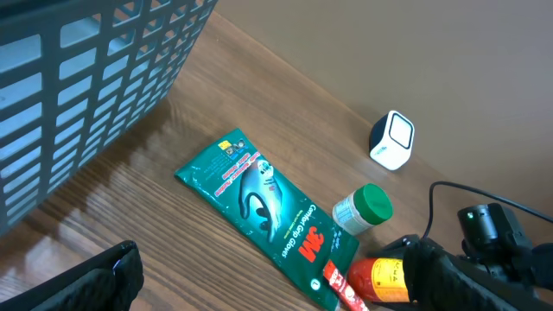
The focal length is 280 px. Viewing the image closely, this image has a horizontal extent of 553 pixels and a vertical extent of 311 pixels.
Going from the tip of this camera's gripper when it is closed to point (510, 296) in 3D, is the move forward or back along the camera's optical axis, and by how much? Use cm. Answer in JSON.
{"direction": "back", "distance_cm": 3.6}

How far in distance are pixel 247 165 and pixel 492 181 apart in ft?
2.614

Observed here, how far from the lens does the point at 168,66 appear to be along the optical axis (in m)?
0.345

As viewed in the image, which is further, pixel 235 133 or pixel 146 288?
pixel 235 133

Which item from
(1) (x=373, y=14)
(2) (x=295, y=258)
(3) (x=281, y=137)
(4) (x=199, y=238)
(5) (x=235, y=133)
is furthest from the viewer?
(1) (x=373, y=14)

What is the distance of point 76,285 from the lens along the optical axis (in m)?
0.066

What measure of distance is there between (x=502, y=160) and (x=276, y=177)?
70.9 cm

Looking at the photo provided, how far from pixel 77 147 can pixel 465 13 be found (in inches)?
28.46

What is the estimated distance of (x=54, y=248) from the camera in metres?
0.274

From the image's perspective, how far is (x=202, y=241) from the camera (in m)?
0.355

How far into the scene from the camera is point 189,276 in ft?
1.062

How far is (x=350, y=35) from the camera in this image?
66.4 cm

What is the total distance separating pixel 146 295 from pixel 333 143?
0.468 metres

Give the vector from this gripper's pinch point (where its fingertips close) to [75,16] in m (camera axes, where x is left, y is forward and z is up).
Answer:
(0.105, 0.050, 0.107)

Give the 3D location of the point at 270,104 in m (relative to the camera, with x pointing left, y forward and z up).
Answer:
(0.015, 0.597, 0.109)

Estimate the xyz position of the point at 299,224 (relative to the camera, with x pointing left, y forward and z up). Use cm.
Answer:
(-3.3, 43.5, -10.5)

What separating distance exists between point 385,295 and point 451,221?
45.4 cm

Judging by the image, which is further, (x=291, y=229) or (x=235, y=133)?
(x=235, y=133)

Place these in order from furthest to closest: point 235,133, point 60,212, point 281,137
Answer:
point 281,137 > point 235,133 > point 60,212

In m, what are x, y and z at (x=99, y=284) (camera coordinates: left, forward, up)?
(0.048, 0.075, -0.035)

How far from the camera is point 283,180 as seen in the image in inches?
18.29

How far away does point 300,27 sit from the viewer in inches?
26.69

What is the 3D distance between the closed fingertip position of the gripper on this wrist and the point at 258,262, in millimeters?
305

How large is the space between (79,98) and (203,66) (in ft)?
1.212

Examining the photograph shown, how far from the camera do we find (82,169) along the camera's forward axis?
32.8 cm

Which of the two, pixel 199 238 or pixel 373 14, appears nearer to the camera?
pixel 199 238

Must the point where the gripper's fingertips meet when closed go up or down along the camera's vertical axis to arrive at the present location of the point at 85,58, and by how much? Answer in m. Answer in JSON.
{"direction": "up", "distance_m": 0.103}
